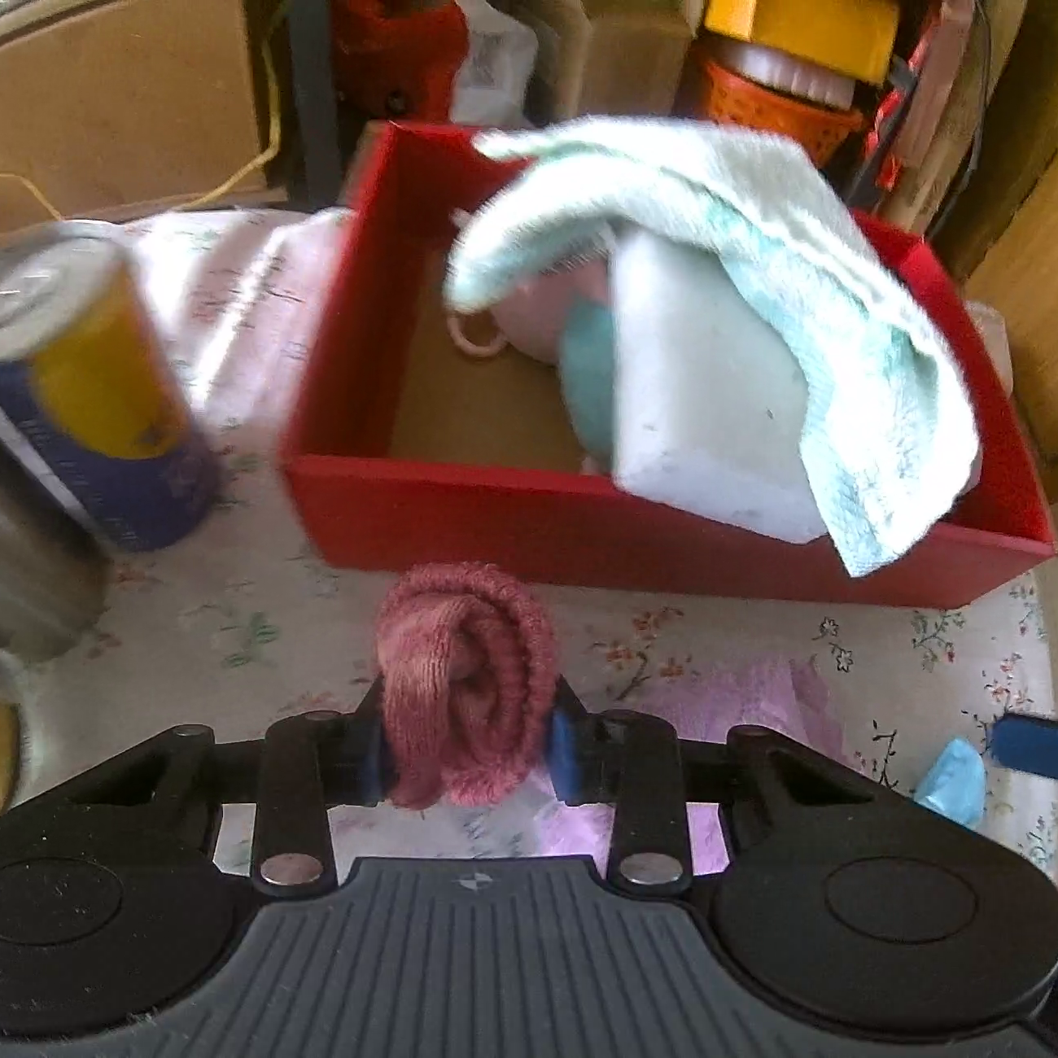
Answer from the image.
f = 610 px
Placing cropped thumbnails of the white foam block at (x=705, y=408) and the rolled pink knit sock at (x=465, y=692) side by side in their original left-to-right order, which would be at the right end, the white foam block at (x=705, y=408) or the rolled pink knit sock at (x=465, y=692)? the white foam block
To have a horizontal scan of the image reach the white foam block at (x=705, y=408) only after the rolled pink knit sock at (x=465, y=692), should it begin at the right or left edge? left
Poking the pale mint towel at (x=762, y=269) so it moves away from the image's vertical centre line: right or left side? left
